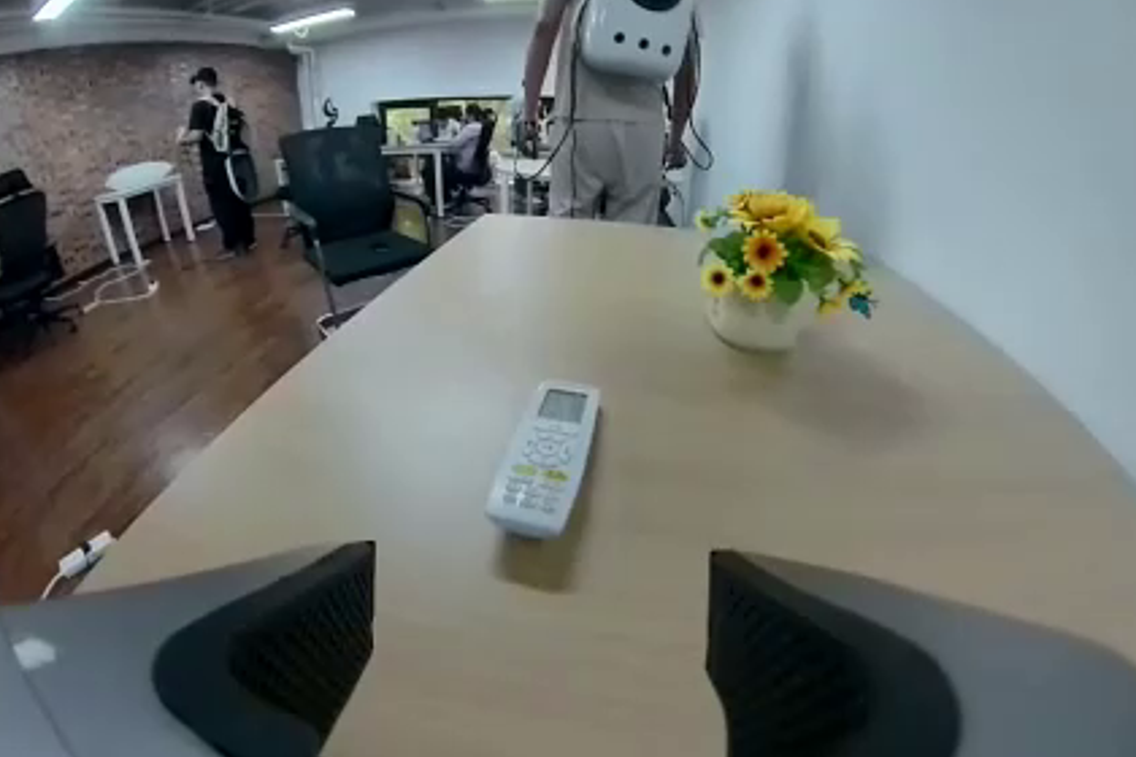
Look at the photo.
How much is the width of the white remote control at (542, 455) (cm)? 5.3 centimetres
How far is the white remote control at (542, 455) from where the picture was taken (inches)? 10.2 inches
